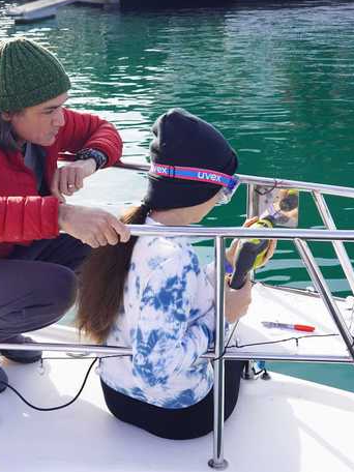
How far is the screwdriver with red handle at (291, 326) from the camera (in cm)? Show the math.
Edge pixels: (261, 323), (315, 329)
Physical size ≈ 26.0 cm
Size in pixels = √((315 − 261)² + (329 − 323)²) = 54 px
Focal length ≈ 770 px
Distance from the camera = focal length × physical size / size in pixels = 770 × 26.0 / 54 = 370.7 cm
